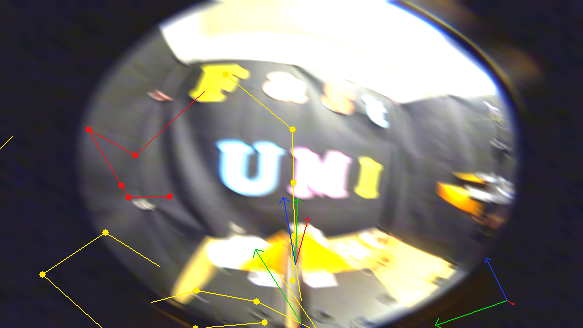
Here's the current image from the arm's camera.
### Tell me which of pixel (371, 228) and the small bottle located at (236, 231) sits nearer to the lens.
the small bottle located at (236, 231)

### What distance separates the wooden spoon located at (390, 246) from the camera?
about 45.6 cm

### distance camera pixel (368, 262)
about 51.6 cm

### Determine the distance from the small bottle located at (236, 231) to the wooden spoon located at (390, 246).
about 68.8 cm

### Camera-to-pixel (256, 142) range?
about 77.7 cm

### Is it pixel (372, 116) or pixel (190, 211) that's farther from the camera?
pixel (372, 116)

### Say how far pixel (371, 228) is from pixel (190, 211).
about 134.7 cm

